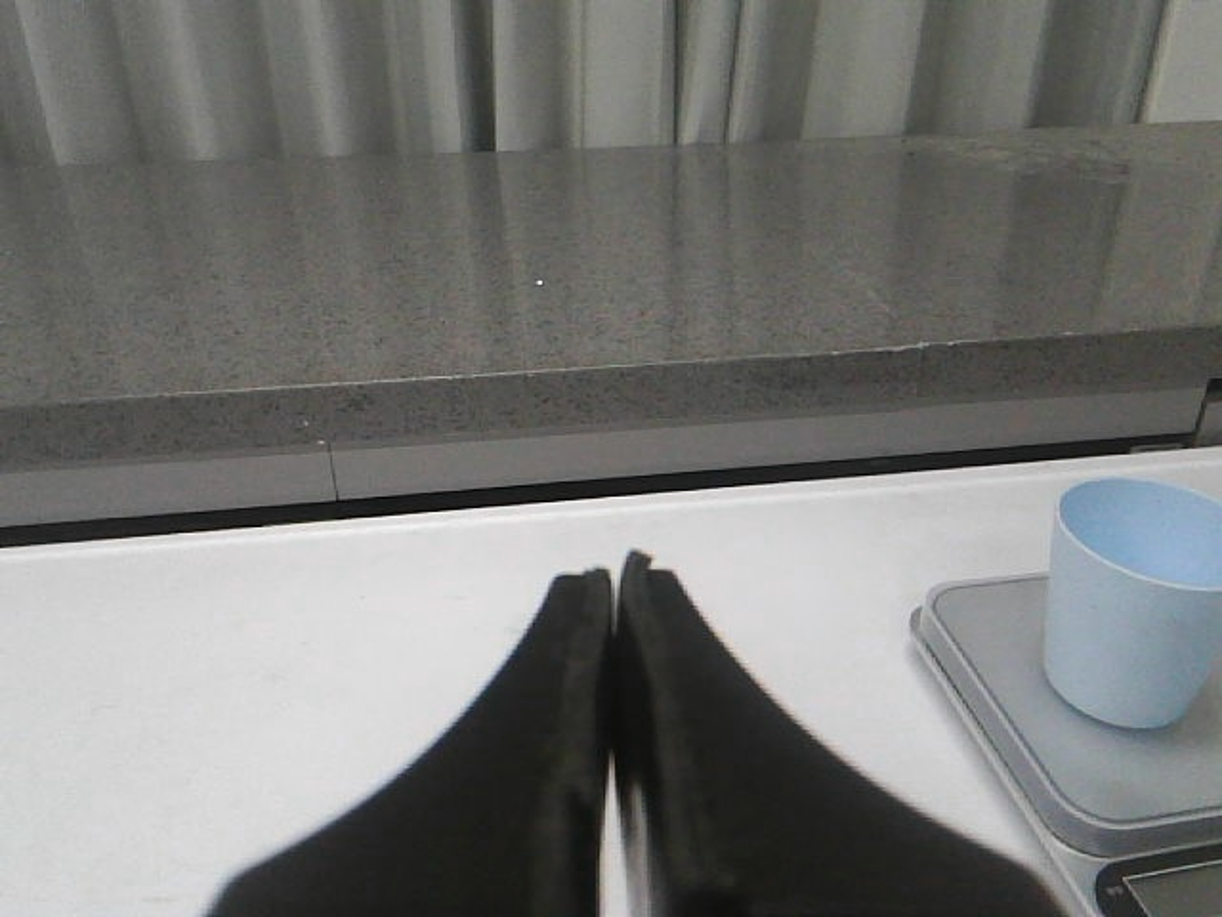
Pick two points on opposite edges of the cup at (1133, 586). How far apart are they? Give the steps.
True span ≈ 10.0 cm
Edge pixels: (1133, 480), (1133, 726)
Apparent span = 726 - 480 = 246 px
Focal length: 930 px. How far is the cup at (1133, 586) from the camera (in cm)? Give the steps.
Depth = focal length * true span / apparent span = 930 * 10.0 / 246 = 37.8 cm
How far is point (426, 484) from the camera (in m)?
0.601
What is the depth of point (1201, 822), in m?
0.351
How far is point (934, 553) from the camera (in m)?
0.558
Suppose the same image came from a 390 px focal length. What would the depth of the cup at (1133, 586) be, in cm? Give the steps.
Depth = focal length * true span / apparent span = 390 * 10.0 / 246 = 15.9 cm
